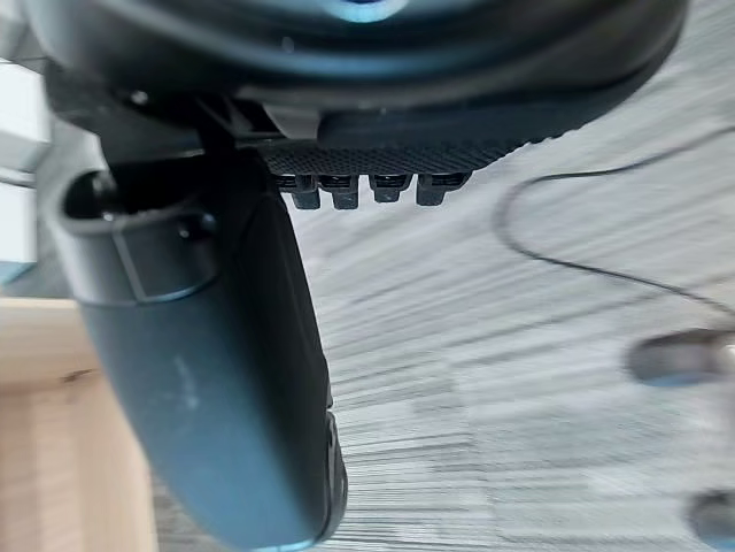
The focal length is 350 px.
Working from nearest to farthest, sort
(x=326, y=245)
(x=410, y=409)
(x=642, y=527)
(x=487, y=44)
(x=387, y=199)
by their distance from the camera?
(x=487, y=44) → (x=387, y=199) → (x=642, y=527) → (x=410, y=409) → (x=326, y=245)

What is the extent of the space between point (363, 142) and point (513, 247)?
0.605 meters

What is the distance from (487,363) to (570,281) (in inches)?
7.77

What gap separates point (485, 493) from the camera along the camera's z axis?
60.6 centimetres

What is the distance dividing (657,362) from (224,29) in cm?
63.6

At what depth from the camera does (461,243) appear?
66.8 centimetres

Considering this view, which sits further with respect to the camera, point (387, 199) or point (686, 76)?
point (686, 76)

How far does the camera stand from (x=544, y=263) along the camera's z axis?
583mm

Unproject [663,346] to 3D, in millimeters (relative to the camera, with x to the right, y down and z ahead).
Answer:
(413, 96, 490)

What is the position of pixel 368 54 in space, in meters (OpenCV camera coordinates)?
(-0.001, -0.029, 0.045)

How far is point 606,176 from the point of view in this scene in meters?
0.546

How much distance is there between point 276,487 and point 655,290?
2.004 feet

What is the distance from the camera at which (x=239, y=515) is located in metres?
0.068

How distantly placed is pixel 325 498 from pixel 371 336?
0.692 m

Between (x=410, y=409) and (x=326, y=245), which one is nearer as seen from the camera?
(x=410, y=409)

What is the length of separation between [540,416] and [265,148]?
2.080 feet

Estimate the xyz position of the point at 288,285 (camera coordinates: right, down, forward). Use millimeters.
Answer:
(-15, 1, 61)

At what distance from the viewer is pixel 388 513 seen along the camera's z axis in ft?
2.315

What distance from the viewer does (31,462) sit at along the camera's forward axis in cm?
86.3

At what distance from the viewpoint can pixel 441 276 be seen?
68.4 cm

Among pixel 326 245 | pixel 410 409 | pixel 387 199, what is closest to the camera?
pixel 387 199

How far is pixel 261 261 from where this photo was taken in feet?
0.179
